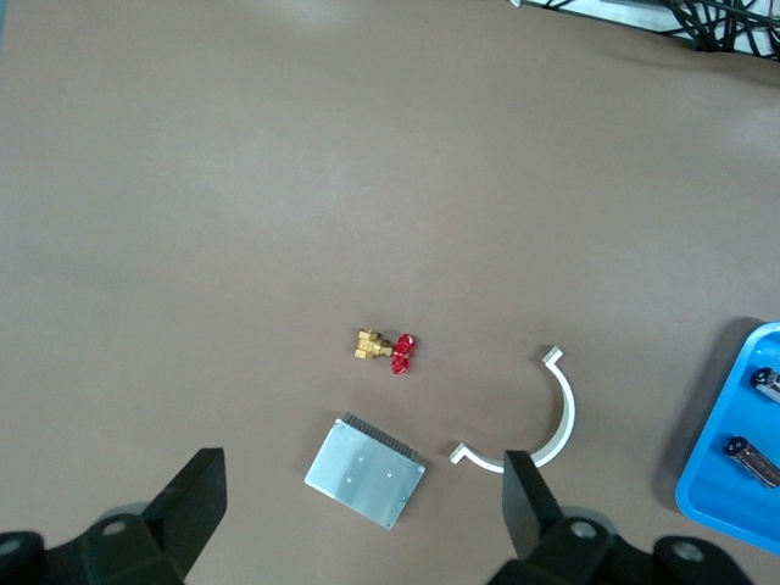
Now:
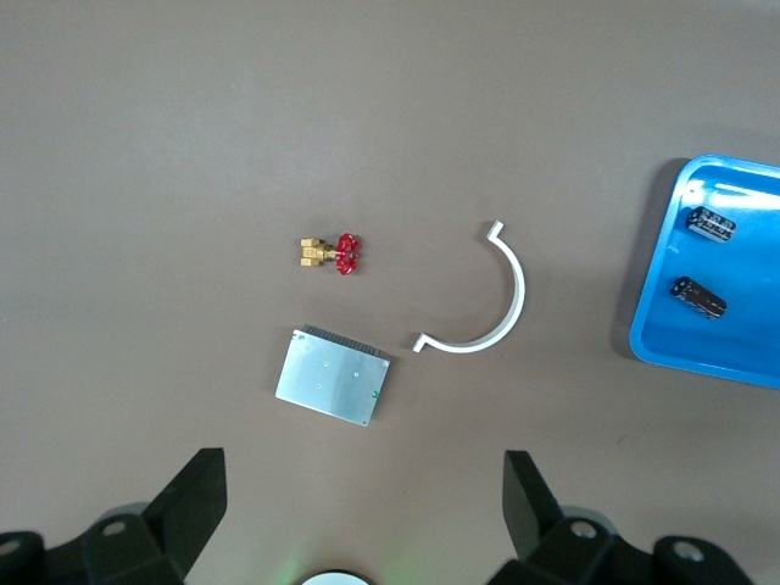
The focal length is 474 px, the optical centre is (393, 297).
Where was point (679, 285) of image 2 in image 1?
[734, 445]
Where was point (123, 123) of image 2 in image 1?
[213, 192]
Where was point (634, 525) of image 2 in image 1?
out of view
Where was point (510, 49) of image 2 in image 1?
[594, 186]
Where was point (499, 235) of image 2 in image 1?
[556, 362]
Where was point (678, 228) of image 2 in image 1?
[742, 385]
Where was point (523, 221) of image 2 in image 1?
[582, 352]
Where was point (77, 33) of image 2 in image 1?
[192, 107]
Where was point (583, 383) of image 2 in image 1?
[619, 526]
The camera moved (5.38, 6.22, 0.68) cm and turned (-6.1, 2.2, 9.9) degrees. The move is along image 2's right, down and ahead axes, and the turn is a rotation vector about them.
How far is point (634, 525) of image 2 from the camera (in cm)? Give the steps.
In image 1: out of view, so can't triangulate
Depth: about 68.0 cm
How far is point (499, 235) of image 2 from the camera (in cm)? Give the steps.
In image 1: (556, 362)
Lens distortion: small
With the camera's turn undone = (556, 362) rotated by (6.1, -2.2, -9.9) degrees = (539, 284)
Shift in y = 284 - 235 = 49 px
Pixels from centre = 284 - 297 = -13 px
Depth = (focal length * move down - pixels from centre * move ahead) / shift = (474 * 6.22 - (-13) * 0.68) / 49 = (2948.28 - (-8.84)) / 49 = 2957.12 / 49 = 60.3 cm
